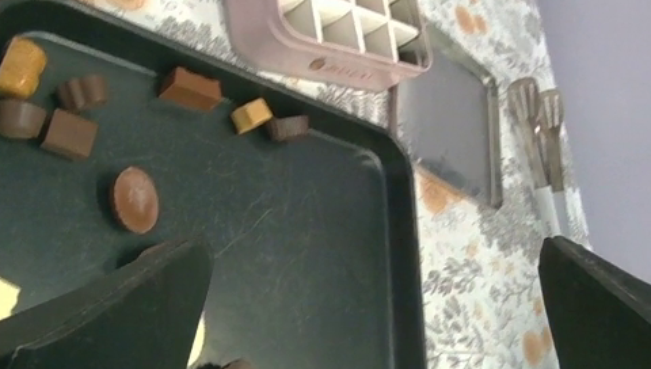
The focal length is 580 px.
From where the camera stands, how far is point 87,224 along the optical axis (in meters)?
0.34

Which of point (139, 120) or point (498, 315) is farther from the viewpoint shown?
point (498, 315)

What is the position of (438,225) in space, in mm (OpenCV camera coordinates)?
(114, 41, 573)

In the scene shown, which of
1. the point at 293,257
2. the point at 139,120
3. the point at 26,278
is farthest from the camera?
the point at 293,257

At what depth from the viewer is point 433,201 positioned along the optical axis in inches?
22.69

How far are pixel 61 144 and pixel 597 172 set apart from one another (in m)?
0.80

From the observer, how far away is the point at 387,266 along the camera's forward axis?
19.82 inches

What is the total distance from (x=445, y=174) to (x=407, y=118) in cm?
7.4

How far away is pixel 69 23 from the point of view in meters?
0.35

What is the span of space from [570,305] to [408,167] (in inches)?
15.83

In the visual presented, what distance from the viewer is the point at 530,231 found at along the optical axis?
2.303 feet

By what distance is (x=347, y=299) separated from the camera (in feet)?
1.52

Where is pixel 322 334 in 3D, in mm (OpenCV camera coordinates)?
(-1, 111, 437)

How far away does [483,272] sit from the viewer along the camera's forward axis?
606mm

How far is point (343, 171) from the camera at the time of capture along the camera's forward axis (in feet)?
1.63

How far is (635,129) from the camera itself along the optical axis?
84.9 centimetres

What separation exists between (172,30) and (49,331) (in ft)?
1.17

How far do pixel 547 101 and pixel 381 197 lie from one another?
0.38m

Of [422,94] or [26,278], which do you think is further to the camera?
[422,94]

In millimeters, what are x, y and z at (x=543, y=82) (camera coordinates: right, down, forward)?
(331, -155, 850)

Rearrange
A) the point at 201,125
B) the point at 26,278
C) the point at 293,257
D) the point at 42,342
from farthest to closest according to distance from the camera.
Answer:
1. the point at 293,257
2. the point at 201,125
3. the point at 26,278
4. the point at 42,342

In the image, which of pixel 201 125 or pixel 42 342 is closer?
pixel 42 342

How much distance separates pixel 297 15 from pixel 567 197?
53.8 centimetres
